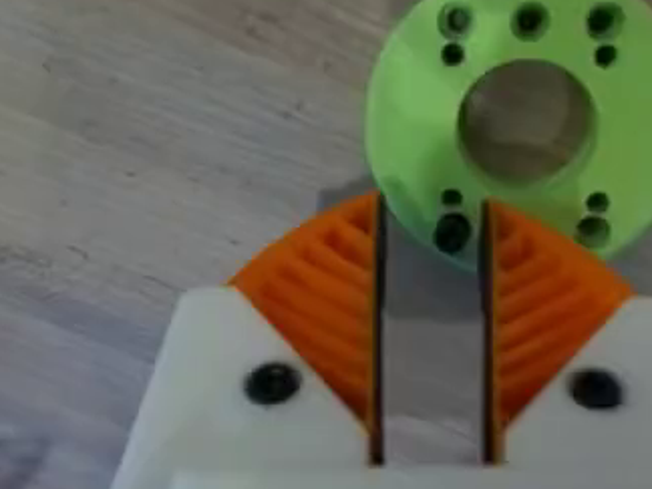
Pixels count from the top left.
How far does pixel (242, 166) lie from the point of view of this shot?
23.3 cm
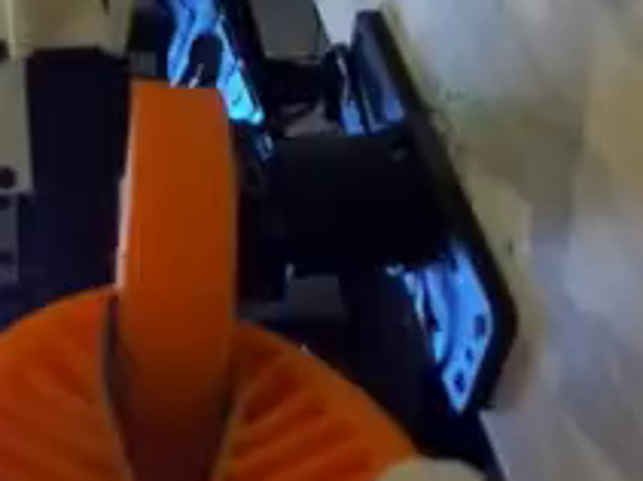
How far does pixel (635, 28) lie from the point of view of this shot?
34.2 cm
